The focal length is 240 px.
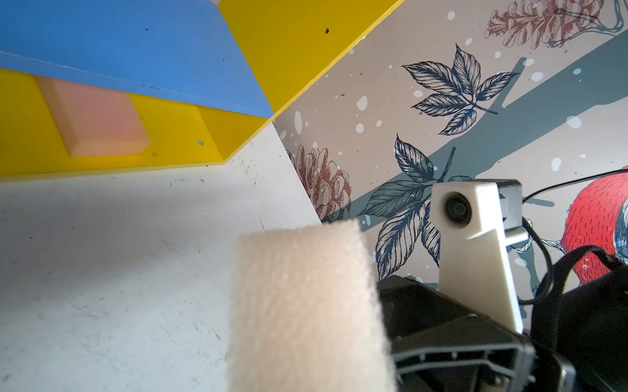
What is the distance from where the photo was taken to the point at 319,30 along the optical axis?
0.323m

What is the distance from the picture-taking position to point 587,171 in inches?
17.71

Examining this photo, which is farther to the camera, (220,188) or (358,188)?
(358,188)

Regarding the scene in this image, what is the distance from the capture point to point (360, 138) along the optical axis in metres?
0.642

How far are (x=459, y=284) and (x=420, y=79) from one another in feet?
1.745

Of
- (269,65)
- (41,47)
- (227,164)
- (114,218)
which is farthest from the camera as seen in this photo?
(227,164)

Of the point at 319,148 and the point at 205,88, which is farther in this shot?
the point at 319,148

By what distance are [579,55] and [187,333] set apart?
0.758 m

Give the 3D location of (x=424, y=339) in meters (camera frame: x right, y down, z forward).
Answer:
(0.052, 0.062, 0.114)

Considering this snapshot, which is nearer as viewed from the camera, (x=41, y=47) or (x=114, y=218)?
(x=41, y=47)

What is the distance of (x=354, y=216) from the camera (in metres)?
0.678

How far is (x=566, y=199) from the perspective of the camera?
46.9cm

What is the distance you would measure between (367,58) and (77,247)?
0.650 metres

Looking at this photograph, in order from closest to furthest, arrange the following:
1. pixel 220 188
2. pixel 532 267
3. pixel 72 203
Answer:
pixel 72 203 < pixel 220 188 < pixel 532 267

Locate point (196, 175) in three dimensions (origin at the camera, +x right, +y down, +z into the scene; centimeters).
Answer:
(-19.0, -3.1, 38.3)

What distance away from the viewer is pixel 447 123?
54.4 cm

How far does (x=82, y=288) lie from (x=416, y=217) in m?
0.607

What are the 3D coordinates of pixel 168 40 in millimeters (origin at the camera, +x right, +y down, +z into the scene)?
(-155, -155, 247)

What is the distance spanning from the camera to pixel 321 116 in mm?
689

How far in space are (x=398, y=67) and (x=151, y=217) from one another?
59.1 cm

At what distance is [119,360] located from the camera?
0.220 m

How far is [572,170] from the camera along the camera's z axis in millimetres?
458

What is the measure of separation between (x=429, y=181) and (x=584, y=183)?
26.2 cm
